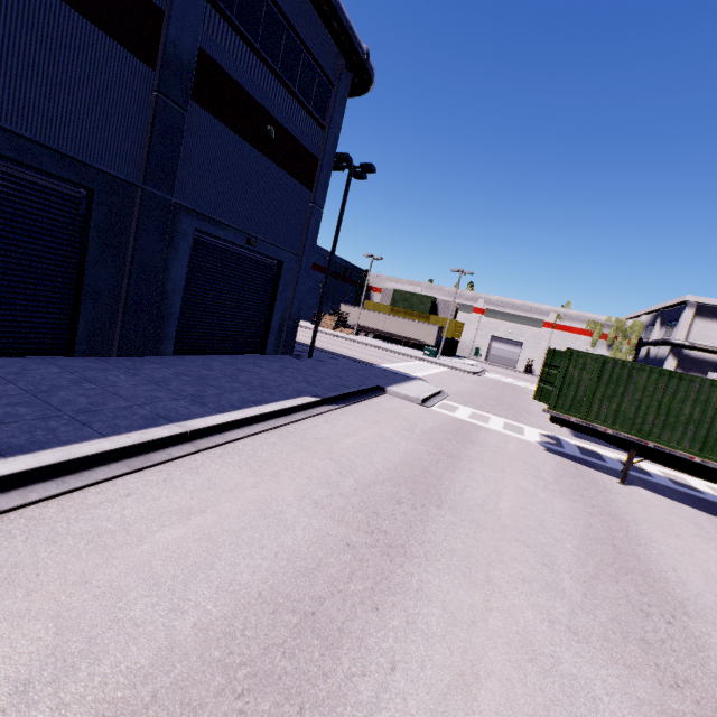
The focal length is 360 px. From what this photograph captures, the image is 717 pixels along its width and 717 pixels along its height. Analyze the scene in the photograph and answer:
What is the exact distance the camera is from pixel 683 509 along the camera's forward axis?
9898 mm

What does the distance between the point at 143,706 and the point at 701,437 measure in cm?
1296

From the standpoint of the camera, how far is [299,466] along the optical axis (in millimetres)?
6996

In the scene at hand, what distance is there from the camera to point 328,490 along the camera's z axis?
6367mm

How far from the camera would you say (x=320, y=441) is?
851 centimetres

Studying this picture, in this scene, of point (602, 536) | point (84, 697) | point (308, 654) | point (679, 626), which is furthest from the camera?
point (602, 536)

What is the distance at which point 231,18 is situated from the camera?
11172mm

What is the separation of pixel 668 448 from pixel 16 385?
15725 millimetres

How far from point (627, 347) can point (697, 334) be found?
26.9ft

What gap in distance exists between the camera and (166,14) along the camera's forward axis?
373 inches

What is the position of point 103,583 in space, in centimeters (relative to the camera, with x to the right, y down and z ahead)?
(-252, 222, 354)

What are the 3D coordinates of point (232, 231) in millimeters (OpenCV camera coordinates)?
(-4705, -4747, 13383)

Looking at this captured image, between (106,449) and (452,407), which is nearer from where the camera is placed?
(106,449)

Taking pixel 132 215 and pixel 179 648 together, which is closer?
pixel 179 648

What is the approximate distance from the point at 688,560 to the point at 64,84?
16.5 meters

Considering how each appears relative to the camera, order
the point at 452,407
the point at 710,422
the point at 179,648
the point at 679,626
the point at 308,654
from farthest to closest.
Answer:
the point at 452,407 → the point at 710,422 → the point at 679,626 → the point at 308,654 → the point at 179,648

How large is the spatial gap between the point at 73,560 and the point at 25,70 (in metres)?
9.81

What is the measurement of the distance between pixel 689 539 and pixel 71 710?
10940 millimetres

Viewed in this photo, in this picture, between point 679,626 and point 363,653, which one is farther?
point 679,626

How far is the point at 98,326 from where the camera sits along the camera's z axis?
10.1 metres

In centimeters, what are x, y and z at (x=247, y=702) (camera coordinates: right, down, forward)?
(-87, 270, 281)

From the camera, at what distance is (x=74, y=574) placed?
3.56m

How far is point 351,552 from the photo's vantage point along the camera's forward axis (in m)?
4.85
